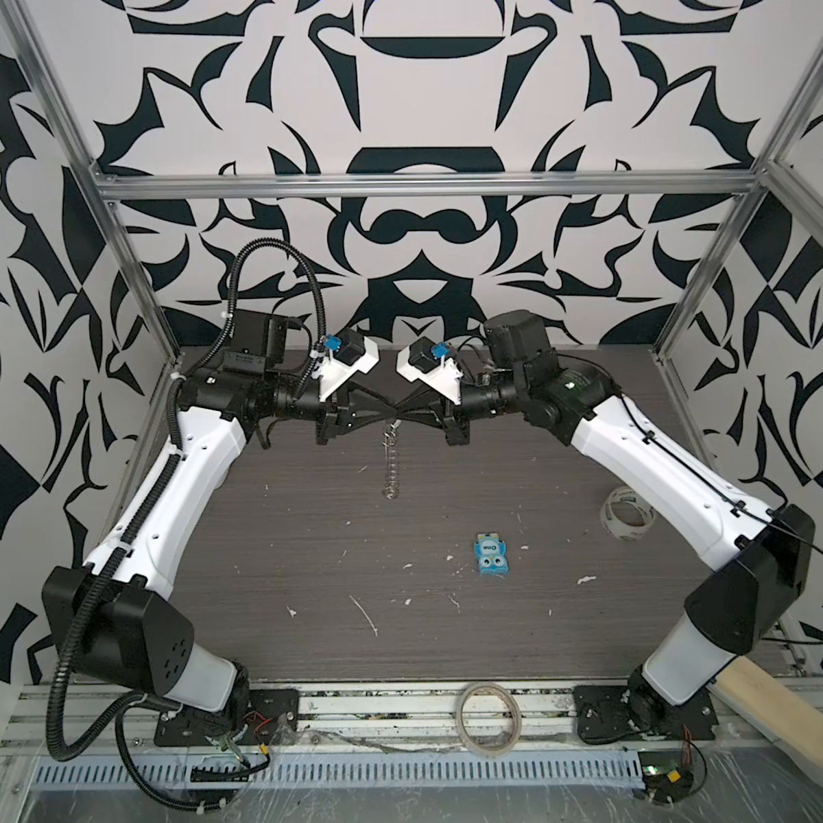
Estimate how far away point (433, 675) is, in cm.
80.0
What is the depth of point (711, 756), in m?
0.724
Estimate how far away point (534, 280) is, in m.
1.140
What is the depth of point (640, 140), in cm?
90.1
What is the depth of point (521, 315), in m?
0.592
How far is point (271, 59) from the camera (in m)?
0.800
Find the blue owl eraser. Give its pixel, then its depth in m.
(492, 553), 0.899 m
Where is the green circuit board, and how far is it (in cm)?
(667, 778), 71.6 cm
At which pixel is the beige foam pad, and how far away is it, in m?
(817, 738), 0.713 m
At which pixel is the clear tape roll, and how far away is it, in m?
(516, 703), 0.758 m
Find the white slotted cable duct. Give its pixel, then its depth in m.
(291, 769), 0.716 m
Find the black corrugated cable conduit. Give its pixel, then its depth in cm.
(59, 747), 36.1 cm
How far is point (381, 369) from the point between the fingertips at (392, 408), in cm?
9.8
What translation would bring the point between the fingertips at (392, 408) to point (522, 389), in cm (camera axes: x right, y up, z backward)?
15.0, 2.2, 10.2
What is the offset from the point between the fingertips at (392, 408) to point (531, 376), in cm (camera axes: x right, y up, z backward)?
15.8, 3.7, 10.5
